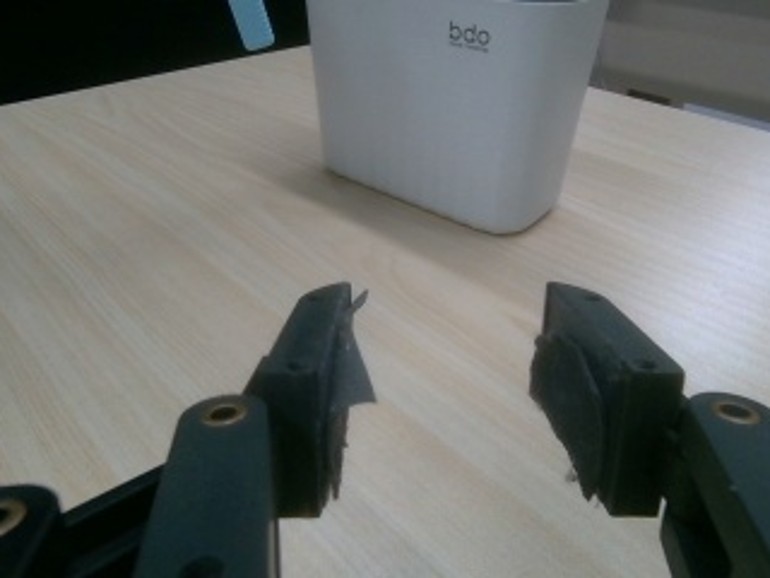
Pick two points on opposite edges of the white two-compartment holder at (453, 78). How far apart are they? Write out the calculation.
Real span ≈ 14.2 cm
Opposite edges: (321, 116), (576, 116)
Apparent span = 576 - 321 = 255 px
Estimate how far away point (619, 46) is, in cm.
159.5
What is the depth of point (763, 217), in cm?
30.0
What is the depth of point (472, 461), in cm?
16.9
